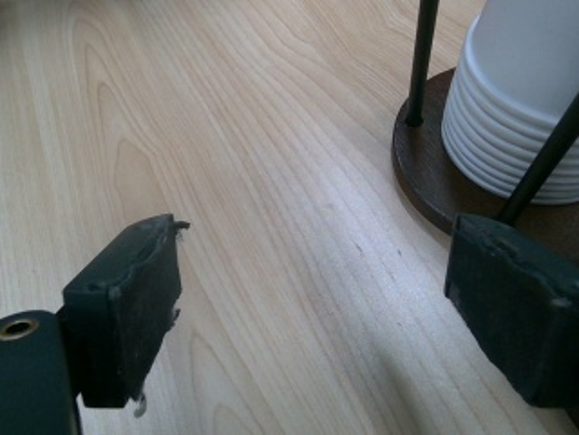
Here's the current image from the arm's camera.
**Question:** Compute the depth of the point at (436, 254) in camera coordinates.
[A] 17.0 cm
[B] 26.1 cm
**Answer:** [A] 17.0 cm

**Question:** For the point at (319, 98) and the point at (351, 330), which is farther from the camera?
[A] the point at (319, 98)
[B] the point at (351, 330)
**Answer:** [A] the point at (319, 98)

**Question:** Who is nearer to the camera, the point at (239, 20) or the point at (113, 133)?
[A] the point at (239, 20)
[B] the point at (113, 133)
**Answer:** [B] the point at (113, 133)

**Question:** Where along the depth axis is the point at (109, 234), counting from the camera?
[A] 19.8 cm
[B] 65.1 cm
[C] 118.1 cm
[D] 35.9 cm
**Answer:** [A] 19.8 cm

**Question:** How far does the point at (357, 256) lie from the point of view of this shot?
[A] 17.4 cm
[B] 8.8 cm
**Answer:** [A] 17.4 cm

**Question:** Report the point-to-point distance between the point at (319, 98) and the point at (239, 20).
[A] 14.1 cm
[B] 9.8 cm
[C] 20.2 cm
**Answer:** [B] 9.8 cm

